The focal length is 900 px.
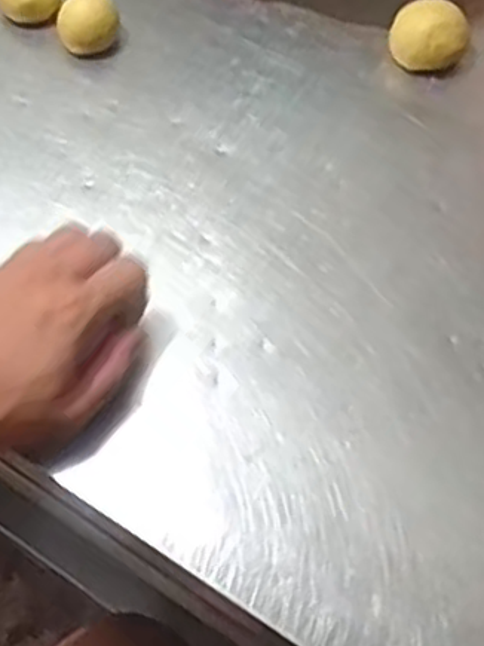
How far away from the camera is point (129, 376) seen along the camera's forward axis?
0.48 m

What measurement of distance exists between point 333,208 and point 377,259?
0.04 meters

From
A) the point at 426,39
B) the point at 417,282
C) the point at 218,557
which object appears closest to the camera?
the point at 218,557

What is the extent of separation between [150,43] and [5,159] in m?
0.15

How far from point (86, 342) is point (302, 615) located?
0.16 m

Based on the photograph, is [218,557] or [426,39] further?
[426,39]

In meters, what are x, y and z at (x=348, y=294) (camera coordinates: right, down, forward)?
(0.060, -0.016, 0.526)

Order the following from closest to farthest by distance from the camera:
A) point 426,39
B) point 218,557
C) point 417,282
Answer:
point 218,557, point 417,282, point 426,39

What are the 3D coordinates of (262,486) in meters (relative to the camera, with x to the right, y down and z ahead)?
(0.009, 0.082, 0.460)

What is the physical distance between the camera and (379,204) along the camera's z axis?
0.56 m

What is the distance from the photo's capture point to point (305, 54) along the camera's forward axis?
2.077 ft

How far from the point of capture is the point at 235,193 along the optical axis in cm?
56.1

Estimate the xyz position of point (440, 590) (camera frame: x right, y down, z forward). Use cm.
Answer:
(9.3, 12.6, 44.2)

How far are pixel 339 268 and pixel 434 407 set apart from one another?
0.10 m

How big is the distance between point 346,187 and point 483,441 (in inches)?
6.96

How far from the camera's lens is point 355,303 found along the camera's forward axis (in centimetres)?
52.3

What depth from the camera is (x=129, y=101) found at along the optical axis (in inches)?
23.60

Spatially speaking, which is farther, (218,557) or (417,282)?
(417,282)

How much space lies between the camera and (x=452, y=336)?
51.9cm

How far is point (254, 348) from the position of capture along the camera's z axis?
0.50 m

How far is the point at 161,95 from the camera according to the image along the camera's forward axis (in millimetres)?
603

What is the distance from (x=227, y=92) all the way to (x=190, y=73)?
33mm

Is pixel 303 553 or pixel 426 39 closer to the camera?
pixel 303 553
